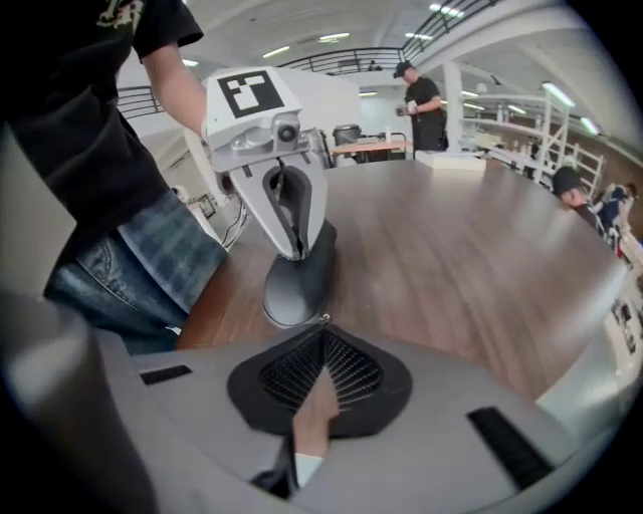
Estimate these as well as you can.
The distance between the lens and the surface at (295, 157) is 17 cm.
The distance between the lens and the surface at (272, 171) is 16 cm.
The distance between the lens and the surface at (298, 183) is 18 cm.
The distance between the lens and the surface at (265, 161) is 15 cm.
